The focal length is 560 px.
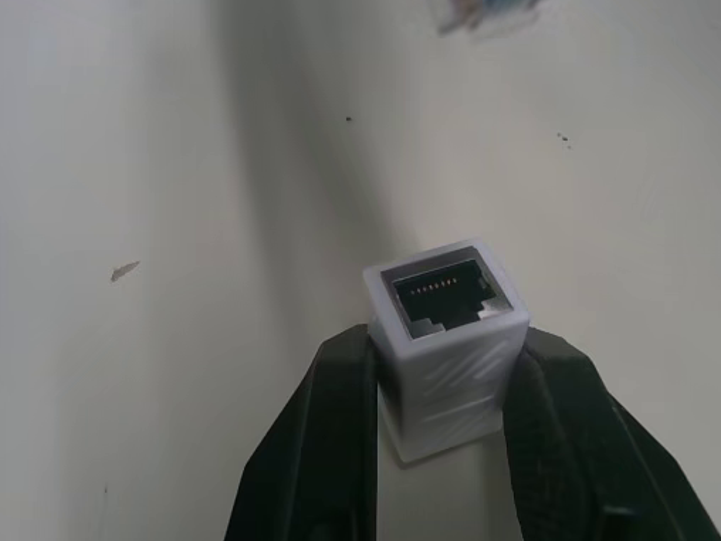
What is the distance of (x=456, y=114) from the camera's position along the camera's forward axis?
0.138 m

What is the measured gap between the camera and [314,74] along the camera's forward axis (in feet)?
0.491

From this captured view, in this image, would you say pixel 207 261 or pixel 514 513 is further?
pixel 207 261

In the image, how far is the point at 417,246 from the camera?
124 millimetres

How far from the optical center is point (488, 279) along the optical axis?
0.085 m

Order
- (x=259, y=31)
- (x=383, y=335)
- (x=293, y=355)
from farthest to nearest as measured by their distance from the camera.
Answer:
(x=259, y=31), (x=293, y=355), (x=383, y=335)

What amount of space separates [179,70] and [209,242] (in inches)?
2.25

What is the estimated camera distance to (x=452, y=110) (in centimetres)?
13.9

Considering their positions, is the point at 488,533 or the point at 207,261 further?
the point at 207,261

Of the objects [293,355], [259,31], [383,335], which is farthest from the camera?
[259,31]

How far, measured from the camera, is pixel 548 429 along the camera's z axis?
0.225ft

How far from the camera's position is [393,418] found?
0.305ft

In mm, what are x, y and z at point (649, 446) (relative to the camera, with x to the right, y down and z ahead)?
(35, 21, 64)

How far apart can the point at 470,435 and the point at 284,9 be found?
12.9 centimetres

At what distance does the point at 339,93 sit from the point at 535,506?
110 mm

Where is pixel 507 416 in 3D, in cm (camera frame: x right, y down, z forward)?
(2.4, 2.4, 8.9)

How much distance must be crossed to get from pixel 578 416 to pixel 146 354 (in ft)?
0.276

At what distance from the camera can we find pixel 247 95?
0.148 metres

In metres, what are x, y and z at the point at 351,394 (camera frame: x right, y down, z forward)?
(-0.001, 0.017, 0.075)

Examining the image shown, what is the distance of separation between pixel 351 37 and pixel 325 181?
0.154 feet

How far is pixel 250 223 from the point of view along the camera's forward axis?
0.129m

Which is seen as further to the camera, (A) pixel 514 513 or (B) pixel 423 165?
(B) pixel 423 165

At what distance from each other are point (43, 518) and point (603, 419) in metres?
0.097
